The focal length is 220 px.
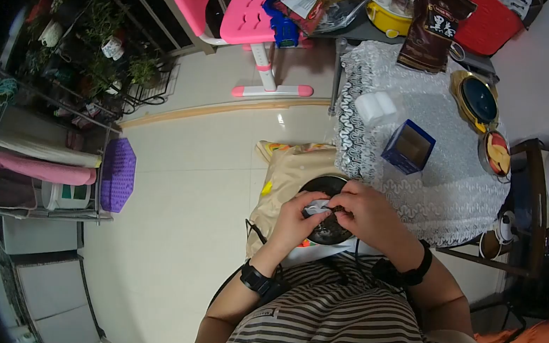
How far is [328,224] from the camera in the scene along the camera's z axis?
45.6 centimetres

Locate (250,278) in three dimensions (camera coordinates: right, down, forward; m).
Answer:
(-0.046, 0.183, 0.344)

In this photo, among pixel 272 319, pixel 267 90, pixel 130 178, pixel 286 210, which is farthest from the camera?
pixel 130 178

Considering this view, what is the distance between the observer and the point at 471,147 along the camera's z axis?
0.393m

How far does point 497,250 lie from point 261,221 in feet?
2.948

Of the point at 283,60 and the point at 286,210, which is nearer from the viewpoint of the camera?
the point at 286,210

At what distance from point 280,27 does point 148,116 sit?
1.003 metres

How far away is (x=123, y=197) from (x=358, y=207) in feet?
4.688

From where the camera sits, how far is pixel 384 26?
18.84 inches

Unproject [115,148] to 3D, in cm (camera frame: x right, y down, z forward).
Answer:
(-112.7, -17.6, 121.1)

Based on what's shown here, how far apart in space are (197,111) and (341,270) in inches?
40.31

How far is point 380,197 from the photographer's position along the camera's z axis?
28.1cm

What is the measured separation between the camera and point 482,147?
0.364 metres

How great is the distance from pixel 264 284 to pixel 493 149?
2.074ft

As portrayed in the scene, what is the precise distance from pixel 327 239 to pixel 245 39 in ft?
2.176

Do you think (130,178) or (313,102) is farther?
(130,178)

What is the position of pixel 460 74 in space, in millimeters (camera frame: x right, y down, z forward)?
(528, -304, 413)

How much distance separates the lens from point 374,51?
1.532 ft

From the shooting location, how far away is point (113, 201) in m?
1.175

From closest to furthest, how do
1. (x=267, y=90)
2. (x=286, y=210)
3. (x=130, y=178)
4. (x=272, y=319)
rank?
(x=272, y=319) < (x=286, y=210) < (x=267, y=90) < (x=130, y=178)

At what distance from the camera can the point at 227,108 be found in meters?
1.059

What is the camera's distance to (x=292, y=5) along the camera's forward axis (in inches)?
21.13

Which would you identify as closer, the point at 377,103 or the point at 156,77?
the point at 377,103
